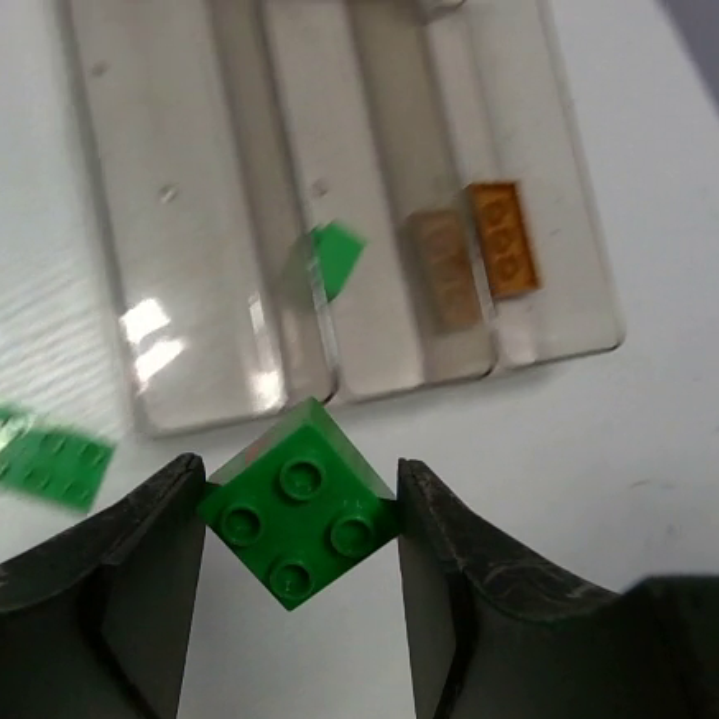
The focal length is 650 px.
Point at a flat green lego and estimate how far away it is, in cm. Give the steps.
Pixel: (23, 449)
Edges: (7, 489), (35, 415)
Apparent size = √((35 − 7)² + (489 − 415)²) = 79 px
Actual size ≈ 3.2 cm
Distance = focal length × actual size ÷ apparent size = 650 × 3.2 ÷ 79 = 26.3 cm
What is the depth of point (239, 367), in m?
0.306
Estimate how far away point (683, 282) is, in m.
0.429
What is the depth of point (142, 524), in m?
0.101
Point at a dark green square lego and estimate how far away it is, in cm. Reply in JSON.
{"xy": [300, 524], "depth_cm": 13.1}
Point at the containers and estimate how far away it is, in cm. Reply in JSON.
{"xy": [338, 198], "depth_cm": 33.6}
